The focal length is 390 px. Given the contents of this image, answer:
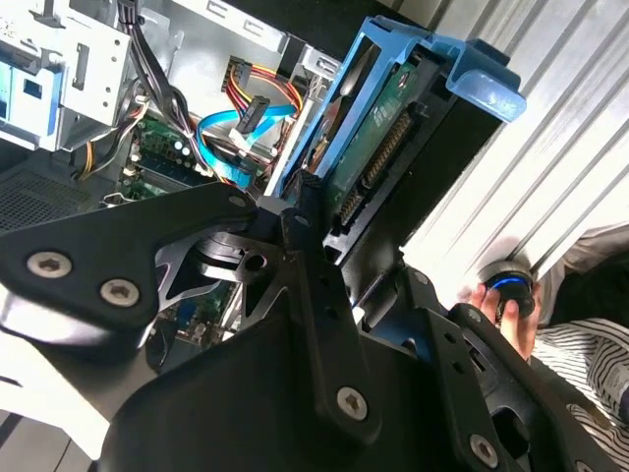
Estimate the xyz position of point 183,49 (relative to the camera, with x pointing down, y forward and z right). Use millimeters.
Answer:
(-184, 385, -129)

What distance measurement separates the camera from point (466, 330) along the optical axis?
0.11 meters

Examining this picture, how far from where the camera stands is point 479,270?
0.52m

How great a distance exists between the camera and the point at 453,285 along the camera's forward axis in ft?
1.73

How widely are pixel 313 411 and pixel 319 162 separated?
0.12 meters

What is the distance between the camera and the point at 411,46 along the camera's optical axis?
118mm

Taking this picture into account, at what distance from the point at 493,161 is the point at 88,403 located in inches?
18.10

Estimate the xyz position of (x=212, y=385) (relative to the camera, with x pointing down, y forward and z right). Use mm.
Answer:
(25, 64, -16)

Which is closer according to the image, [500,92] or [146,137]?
[500,92]

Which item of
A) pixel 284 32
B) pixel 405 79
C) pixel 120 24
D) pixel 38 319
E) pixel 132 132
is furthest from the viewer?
pixel 132 132

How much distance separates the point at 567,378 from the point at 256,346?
41.42 inches

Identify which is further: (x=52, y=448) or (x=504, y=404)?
(x=52, y=448)

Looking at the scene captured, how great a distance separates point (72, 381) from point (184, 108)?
12.53 inches

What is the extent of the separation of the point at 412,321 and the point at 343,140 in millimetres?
76

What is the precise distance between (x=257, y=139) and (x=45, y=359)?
31.3cm

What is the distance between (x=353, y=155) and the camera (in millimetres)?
137

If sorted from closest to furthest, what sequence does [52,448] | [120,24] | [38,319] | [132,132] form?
[38,319]
[120,24]
[132,132]
[52,448]

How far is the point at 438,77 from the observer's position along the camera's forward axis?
10.3 cm

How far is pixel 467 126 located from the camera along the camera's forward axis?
10.6cm

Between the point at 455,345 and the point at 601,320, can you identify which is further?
the point at 601,320

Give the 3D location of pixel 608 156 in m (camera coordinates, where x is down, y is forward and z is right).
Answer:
(-0.086, 0.430, 0.331)

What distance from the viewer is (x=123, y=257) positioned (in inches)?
2.95

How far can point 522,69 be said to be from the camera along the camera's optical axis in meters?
0.39
